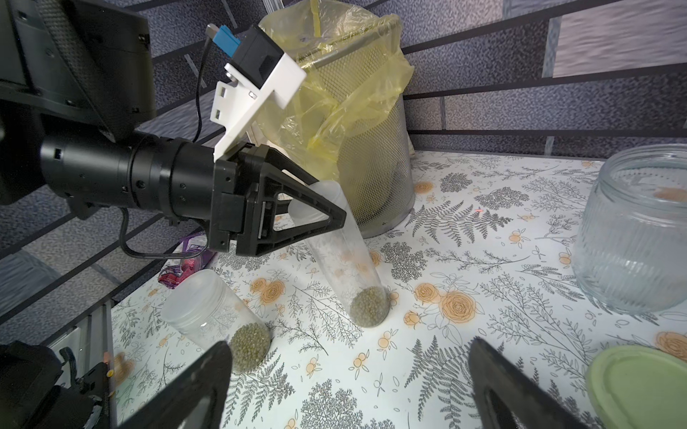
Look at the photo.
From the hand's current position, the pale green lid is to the right.
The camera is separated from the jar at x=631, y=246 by 19.7 centimetres.
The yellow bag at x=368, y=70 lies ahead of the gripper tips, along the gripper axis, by 25.8 centimetres.
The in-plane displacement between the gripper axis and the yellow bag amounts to 2.3 centimetres right and 10.5 centimetres up.
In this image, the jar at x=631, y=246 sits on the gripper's right.
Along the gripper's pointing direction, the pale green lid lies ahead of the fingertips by 4.9 centimetres.
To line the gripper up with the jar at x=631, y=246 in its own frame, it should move 23.2 centimetres right and 2.1 centimetres down.
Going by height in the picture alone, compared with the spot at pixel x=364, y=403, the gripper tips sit higher.
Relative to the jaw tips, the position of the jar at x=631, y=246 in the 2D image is higher.
